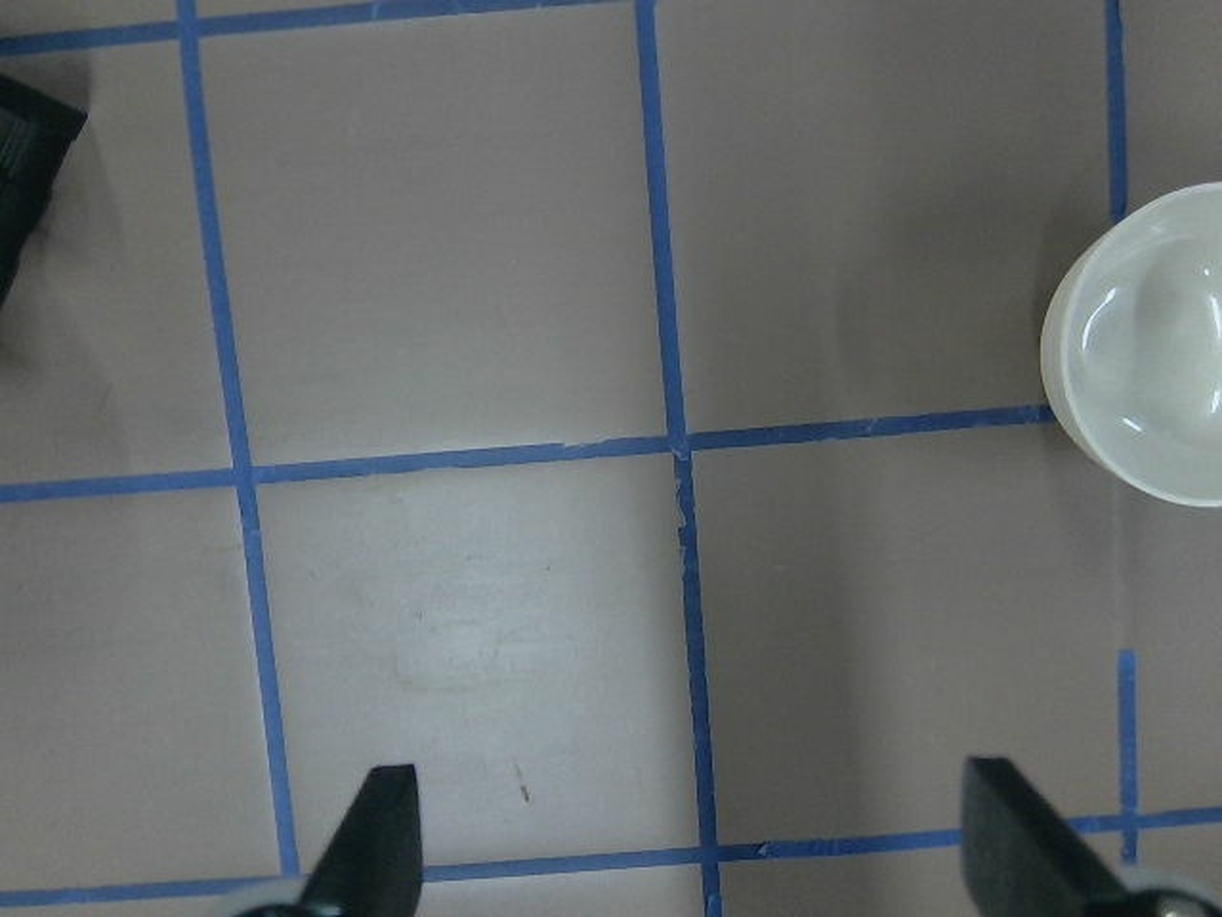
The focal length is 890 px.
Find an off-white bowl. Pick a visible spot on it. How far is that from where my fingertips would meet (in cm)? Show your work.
Where the fingertips would meet: at (684, 779), depth: about 16.0 cm
Off-white bowl: at (1131, 344), depth: about 47.1 cm
Ahead = object depth - fingertip depth = 47.1 - 16.0 = 31.1 cm
Right of the fingertips: about 26.2 cm
Down from the fingertips: about -12.0 cm
Total distance = sqrt(ahead^2 + right^2 + down^2) = sqrt(31.1^2 + 26.2^2 + (-12.0)^2) = 42.4 cm
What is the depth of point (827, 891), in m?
0.51
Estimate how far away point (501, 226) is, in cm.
46.9
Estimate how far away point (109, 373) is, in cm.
47.8
